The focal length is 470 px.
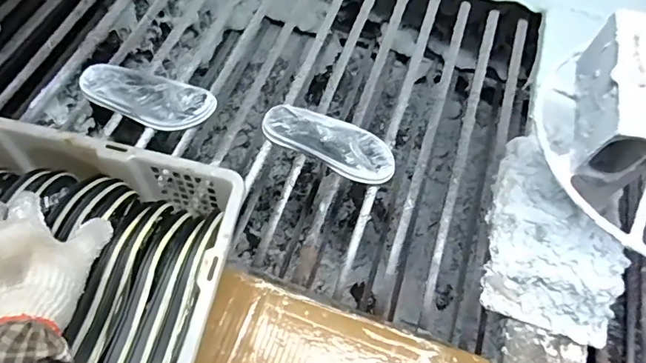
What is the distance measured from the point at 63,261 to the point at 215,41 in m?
1.010

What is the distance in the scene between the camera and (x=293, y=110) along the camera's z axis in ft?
2.687

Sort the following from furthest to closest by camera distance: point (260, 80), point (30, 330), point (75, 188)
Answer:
point (260, 80) > point (75, 188) > point (30, 330)

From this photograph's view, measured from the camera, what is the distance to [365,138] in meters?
0.800

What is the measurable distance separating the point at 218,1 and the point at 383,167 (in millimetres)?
786

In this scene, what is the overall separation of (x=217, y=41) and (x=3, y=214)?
3.163ft

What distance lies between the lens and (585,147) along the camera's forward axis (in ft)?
1.489

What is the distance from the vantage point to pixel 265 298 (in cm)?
64.4

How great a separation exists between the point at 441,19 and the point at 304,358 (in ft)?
3.411

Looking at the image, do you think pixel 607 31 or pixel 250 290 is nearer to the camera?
pixel 607 31

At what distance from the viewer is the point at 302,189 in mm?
1405

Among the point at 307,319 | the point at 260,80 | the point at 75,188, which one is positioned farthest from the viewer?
the point at 260,80

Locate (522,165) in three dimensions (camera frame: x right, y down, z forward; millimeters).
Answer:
(295, -24, 692)

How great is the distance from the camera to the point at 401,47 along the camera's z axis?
136.0cm

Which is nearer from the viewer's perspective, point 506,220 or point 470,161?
point 506,220

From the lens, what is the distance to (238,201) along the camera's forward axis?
0.527m

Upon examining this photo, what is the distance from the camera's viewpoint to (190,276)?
0.484 meters

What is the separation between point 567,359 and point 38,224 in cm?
63.5

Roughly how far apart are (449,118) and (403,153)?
0.693 ft

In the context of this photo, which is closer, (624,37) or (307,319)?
(624,37)

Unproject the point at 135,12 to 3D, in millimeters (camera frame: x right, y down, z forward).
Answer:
(-406, -365, 1015)

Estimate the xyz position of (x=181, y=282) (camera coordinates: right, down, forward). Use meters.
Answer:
(-0.145, 0.104, 0.483)

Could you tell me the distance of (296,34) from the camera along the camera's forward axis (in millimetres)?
1380
